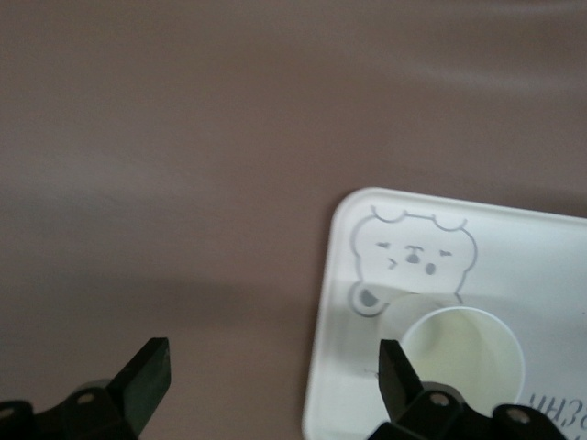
Query: I need to know whether the tray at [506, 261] is less than 31 cm from the hand's fingertips.
Result: yes
Query: How far apart are the jaw tips and the cup, in centimetres?
Result: around 19.3 cm
